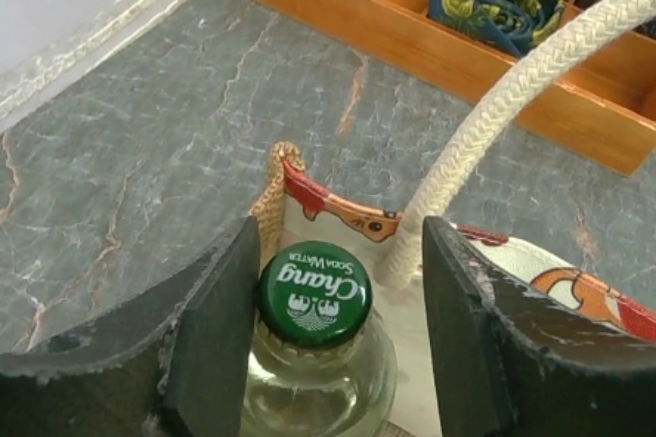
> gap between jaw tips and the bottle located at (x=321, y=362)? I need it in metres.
0.033 m.
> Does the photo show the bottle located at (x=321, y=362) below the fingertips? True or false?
True.
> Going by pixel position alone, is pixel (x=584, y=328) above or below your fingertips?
Below.
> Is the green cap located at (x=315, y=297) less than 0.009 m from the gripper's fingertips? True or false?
False.
